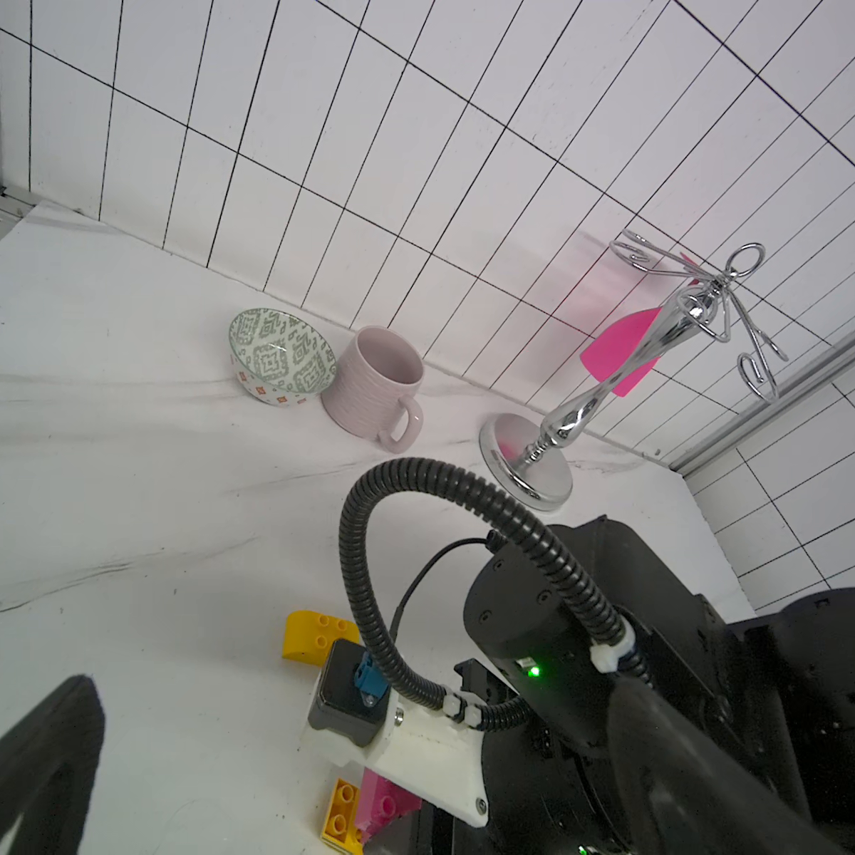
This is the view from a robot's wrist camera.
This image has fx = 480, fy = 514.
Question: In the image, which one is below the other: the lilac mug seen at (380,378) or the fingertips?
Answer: the fingertips

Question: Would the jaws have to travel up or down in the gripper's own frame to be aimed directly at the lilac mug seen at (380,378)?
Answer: down

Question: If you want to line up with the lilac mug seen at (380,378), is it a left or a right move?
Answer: right

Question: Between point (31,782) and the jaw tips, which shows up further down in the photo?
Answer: point (31,782)

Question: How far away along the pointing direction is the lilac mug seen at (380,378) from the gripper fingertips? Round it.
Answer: around 40 centimetres

